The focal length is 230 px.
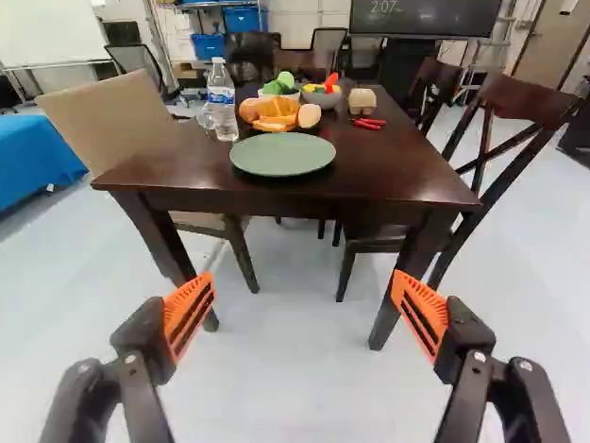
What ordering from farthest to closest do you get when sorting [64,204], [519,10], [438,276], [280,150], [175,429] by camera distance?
1. [519,10]
2. [64,204]
3. [438,276]
4. [175,429]
5. [280,150]

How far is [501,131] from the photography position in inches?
109.25

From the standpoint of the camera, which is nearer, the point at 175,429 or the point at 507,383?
the point at 507,383

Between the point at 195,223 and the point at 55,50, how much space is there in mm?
4957

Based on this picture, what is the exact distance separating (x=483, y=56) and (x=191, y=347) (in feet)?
16.791

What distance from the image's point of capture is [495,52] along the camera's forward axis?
3.303 m

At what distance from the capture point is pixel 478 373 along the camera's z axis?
0.301 ft

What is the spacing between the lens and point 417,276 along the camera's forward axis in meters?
0.567

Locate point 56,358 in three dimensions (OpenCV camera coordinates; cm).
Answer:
(-93.9, 53.7, 86.4)

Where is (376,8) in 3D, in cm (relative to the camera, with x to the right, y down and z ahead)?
(97.0, -254.0, 269.9)

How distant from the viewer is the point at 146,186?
1.531 feet

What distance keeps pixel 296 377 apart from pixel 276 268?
499mm

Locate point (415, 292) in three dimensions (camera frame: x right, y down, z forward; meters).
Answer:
(0.078, 0.046, 0.142)

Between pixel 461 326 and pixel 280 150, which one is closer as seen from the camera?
pixel 461 326

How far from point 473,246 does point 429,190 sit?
1.147 meters

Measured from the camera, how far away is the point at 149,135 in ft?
3.084

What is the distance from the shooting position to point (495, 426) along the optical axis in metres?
0.646

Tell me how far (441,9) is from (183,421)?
13.374ft

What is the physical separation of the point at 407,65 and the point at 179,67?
10.788 ft

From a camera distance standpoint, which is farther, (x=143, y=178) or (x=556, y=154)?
(x=556, y=154)

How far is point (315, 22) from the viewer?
10.310 ft

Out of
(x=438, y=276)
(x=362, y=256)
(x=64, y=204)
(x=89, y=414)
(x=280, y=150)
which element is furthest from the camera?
(x=64, y=204)

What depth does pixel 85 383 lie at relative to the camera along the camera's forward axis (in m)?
0.094
